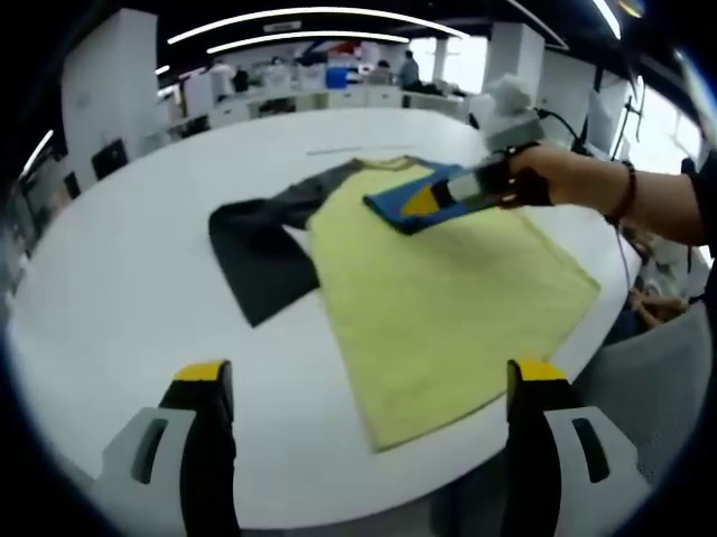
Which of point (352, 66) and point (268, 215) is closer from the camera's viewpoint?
point (268, 215)

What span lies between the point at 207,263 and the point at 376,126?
0.641m

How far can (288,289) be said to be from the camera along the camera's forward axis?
0.223m

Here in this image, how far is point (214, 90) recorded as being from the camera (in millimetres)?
1452

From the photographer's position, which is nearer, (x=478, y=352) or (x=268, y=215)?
(x=478, y=352)

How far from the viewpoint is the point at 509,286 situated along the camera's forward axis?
0.770 ft

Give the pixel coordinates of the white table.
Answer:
(123,280)

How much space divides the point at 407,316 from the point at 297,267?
0.121 m

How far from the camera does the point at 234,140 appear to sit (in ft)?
1.984

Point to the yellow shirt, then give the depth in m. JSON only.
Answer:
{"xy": [431, 308], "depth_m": 0.214}

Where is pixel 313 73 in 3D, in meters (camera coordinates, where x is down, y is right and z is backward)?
(-1.828, -0.519, -1.673)

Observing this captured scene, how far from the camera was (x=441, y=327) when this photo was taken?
7.87 inches

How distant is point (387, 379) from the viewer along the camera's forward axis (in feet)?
0.548

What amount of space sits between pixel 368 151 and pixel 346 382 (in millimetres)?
481

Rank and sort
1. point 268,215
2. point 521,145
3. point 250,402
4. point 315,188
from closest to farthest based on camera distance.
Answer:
point 250,402
point 521,145
point 268,215
point 315,188

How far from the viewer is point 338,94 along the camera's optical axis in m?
1.838

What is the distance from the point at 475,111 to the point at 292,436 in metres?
0.326

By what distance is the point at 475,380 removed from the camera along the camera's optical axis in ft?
0.538

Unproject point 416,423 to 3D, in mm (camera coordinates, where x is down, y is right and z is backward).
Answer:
(113, 35, -142)
